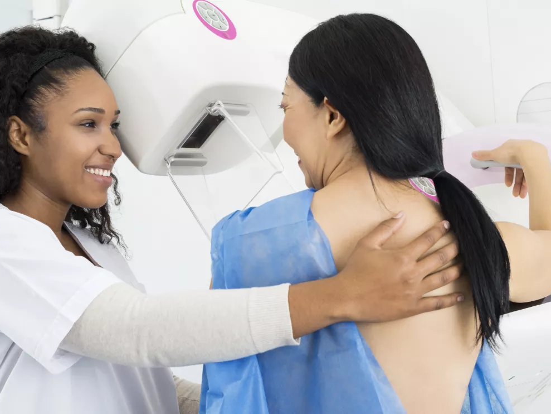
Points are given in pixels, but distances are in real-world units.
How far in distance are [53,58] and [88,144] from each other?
200 mm

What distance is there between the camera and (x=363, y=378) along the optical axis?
900 millimetres

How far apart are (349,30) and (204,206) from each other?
0.61m

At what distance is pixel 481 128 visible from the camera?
5.02 ft

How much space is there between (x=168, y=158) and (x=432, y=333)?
0.72 metres

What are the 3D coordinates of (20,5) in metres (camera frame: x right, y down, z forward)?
(-1.11, -0.88, 2.78)

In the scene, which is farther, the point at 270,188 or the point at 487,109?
the point at 487,109

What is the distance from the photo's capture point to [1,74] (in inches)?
49.4

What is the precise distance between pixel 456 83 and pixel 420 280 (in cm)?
126

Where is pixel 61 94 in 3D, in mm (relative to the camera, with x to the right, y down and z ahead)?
(-420, -221, 1252)

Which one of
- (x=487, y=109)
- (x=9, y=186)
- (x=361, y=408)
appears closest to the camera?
(x=361, y=408)

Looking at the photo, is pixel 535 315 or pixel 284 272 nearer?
pixel 284 272

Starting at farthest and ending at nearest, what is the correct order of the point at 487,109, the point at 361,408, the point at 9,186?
the point at 487,109 > the point at 9,186 > the point at 361,408

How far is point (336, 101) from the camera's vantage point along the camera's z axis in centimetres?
97

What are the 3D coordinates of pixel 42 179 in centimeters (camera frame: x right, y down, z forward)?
(-47, -6, 128)

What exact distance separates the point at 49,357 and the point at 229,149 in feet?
2.20

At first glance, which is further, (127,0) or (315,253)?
(127,0)

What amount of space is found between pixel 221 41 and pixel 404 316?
0.77 m

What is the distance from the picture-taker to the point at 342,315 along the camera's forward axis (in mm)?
868

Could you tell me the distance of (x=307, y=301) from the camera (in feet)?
2.86

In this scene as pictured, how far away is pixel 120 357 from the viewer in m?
0.94

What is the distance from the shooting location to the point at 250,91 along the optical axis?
4.68 feet

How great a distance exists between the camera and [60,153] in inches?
49.0
